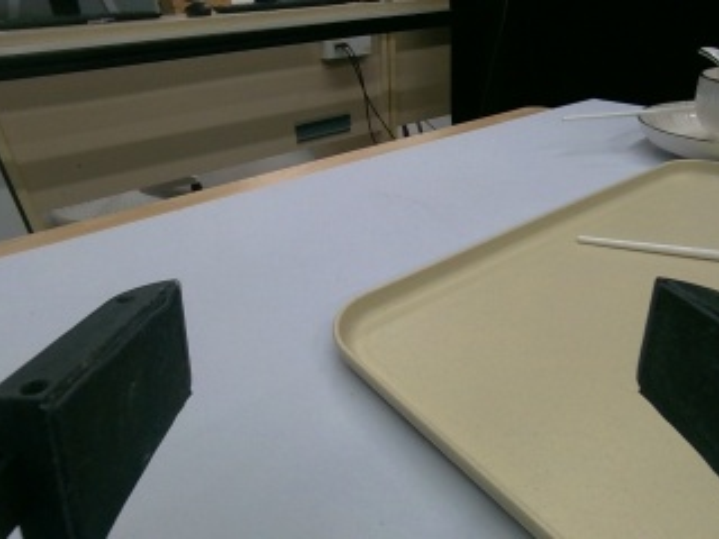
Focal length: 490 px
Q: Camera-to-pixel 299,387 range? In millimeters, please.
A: 218
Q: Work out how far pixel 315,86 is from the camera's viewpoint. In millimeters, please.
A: 1488
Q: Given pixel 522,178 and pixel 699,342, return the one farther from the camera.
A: pixel 522,178
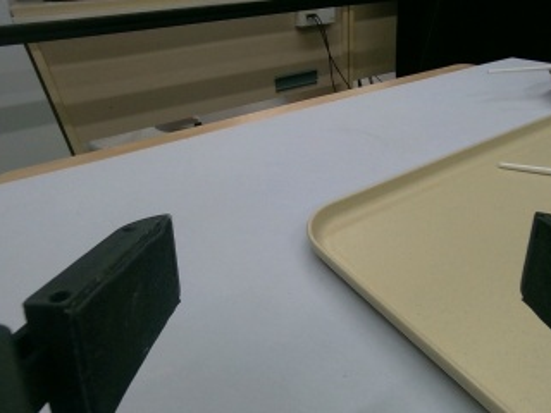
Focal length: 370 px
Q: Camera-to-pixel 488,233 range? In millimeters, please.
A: 224
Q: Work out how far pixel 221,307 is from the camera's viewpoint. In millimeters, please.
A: 199
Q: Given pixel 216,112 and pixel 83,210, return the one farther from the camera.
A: pixel 216,112
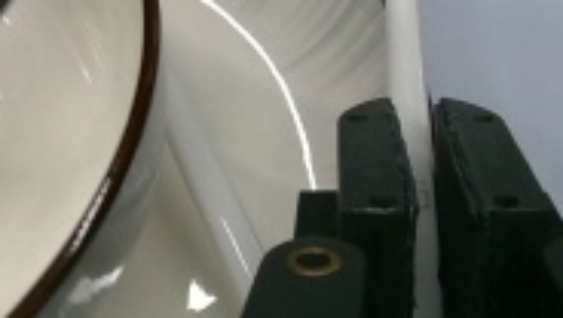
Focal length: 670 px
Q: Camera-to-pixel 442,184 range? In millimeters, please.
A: 94
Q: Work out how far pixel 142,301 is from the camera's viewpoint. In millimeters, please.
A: 141
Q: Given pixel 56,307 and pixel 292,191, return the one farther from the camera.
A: pixel 292,191
